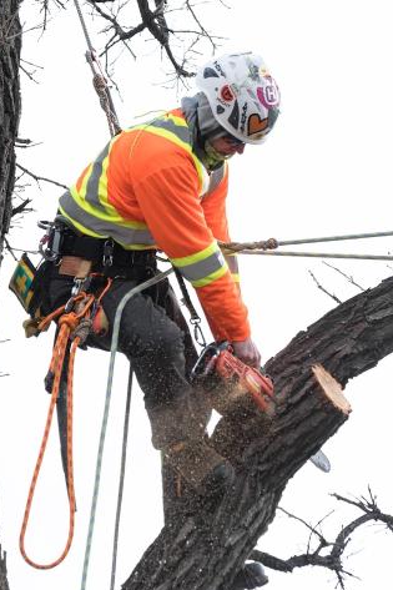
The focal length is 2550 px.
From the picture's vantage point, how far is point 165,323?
9.18 meters

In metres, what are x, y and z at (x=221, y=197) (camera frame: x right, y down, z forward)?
(0.10, -0.39, 10.18)

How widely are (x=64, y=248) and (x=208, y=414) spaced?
828 mm

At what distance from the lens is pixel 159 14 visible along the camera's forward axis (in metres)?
13.6

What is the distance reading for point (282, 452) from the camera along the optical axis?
8.71 m

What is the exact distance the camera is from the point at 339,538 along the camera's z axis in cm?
1116

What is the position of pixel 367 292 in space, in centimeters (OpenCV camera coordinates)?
(61, -1, 903)

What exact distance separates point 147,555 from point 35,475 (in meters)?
0.83

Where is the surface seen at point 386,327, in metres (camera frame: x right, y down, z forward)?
(0.66, 0.11, 8.84)

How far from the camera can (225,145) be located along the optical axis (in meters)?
9.30

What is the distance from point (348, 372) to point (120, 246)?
1111 millimetres

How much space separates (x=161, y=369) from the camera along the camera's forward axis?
9.17m

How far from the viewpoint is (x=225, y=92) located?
9192mm

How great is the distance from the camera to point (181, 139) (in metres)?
9.02

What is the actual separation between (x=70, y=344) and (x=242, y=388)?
3.14 ft

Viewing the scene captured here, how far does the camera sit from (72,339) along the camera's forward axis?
9026 millimetres

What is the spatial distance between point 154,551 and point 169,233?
111 cm

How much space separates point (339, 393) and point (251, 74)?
51.4 inches
